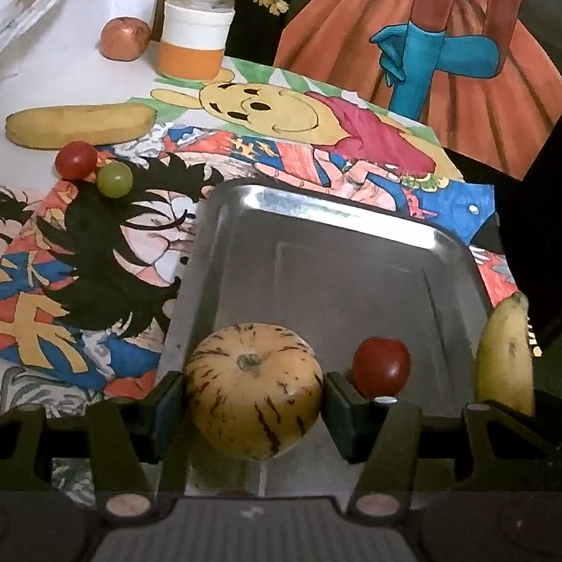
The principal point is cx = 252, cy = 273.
If the camera's axes are x right, y up, z backward, what are the coordinates of the white-and-orange jar relative to the camera, in cm?
-6.4, 28.3, -43.3
so where's the reddish apple relative to the camera? x, y, z please, in cm, axes x right, y up, z backward.
-16.0, 30.5, -46.4
With the camera at the origin and axes x right, y up, z backward, what are the coordinates of the round yellow melon in cm?
0.1, -3.4, -12.9
